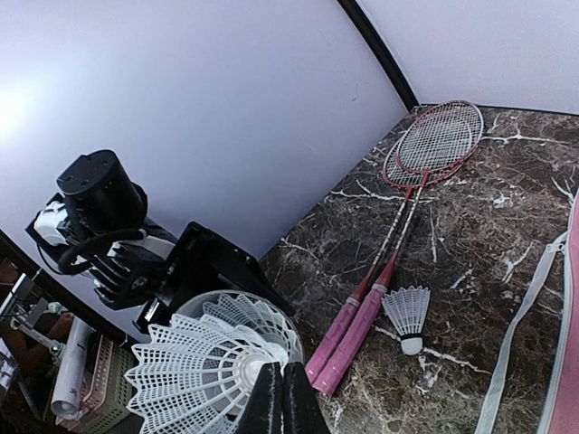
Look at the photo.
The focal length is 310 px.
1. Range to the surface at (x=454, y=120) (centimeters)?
58.2 cm
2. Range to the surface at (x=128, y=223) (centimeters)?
24.4 cm
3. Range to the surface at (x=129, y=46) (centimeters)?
52.7 cm
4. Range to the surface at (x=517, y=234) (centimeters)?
33.2 cm
